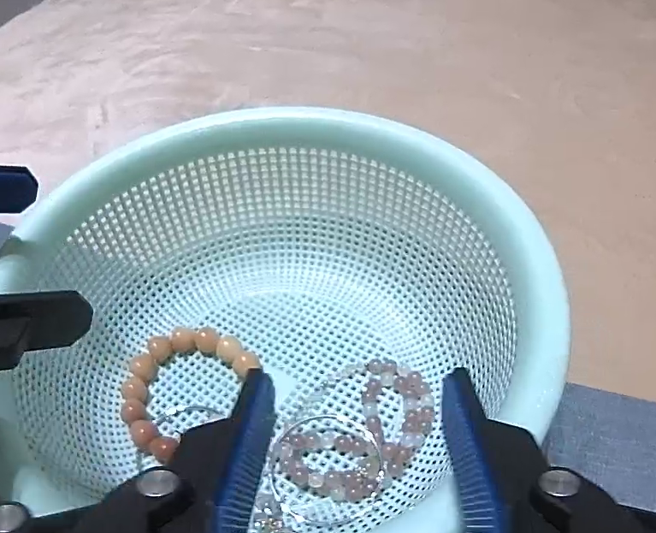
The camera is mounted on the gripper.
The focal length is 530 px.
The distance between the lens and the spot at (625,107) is thirty-six centimetres.
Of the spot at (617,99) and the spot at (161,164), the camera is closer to the spot at (161,164).
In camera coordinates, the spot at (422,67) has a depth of forty-two centimetres.
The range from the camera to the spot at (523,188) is thirty centimetres.
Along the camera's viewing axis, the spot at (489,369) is seventeen centimetres out.
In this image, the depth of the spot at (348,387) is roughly twenty-one centimetres.
